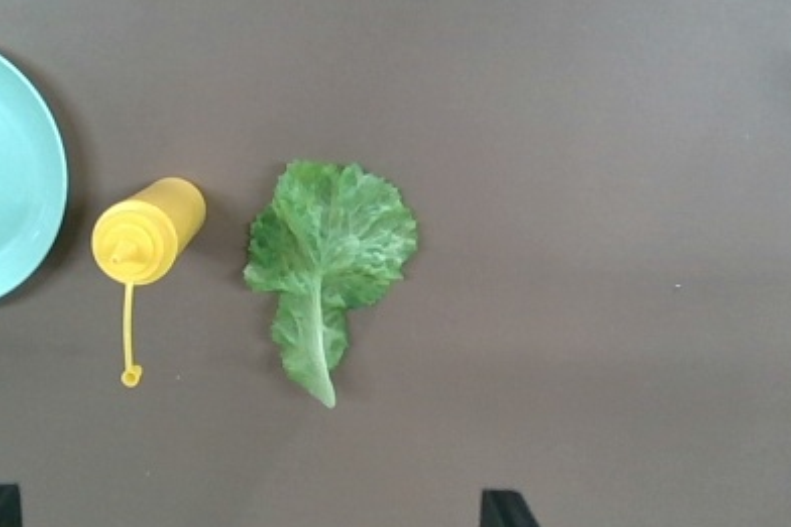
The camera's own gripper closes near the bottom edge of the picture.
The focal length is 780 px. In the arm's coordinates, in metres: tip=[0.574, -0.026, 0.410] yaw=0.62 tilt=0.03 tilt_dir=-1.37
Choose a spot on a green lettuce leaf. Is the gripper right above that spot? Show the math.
Green lettuce leaf: at (333, 239)
Going straight down, the gripper lands at: (296, 227)
Error right in the picture: about 0.027 m
Error up in the picture: about -0.009 m
Picture right, in the arm's axes = (cos(yaw), sin(yaw)) = (cos(0.62), sin(0.62)) = (0.814, 0.581)
Picture up, in the arm's axes = (-sin(yaw), cos(yaw)) = (-0.581, 0.814)
Move = error right * picture right + error up * picture up = 0.027 * (0.814, 0.581) + (-0.009) * (-0.581, 0.814) = (0.027, 0.008) m
Goal = tip + move = (0.574, -0.026) + (0.027, 0.008) = (0.601, -0.018) m
Distance to move = sqrt(0.027^2 + 0.008^2) = 0.028 m
Lined up (within 0.02 m)? 0.028 >= 0.02, so no
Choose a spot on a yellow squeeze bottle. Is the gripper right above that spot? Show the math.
Yellow squeeze bottle: at (146, 231)
Going straight down, the gripper lands at: (296, 227)
Error right in the picture: about -0.079 m
Error up in the picture: about 0.018 m
Picture right, in the arm's axes = (cos(yaw), sin(yaw)) = (cos(0.62), sin(0.62)) = (0.814, 0.581)
Picture up, in the arm's axes = (-sin(yaw), cos(yaw)) = (-0.581, 0.814)
Move = error right * picture right + error up * picture up = -0.079 * (0.814, 0.581) + 0.018 * (-0.581, 0.814) = (-0.075, -0.031) m
Goal = tip + move = (0.574, -0.026) + (-0.075, -0.031) = (0.499, -0.057) m
Distance to move = sqrt((-0.075)^2 + (-0.031)^2) = 0.081 m
Lined up (within 0.02 m)? 0.081 >= 0.02, so no
